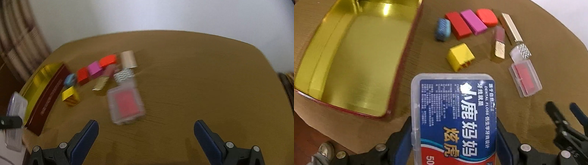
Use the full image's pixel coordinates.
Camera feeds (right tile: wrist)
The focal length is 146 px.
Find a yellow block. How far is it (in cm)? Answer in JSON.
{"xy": [461, 56], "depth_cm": 22.2}
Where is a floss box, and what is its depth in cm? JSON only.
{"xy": [454, 134], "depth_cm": 9.4}
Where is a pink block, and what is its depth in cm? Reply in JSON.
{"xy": [473, 21], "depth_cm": 27.6}
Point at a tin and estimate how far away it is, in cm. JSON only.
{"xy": [356, 56], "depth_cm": 21.1}
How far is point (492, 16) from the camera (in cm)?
29.4
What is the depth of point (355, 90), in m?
0.194
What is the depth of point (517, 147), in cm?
7.8
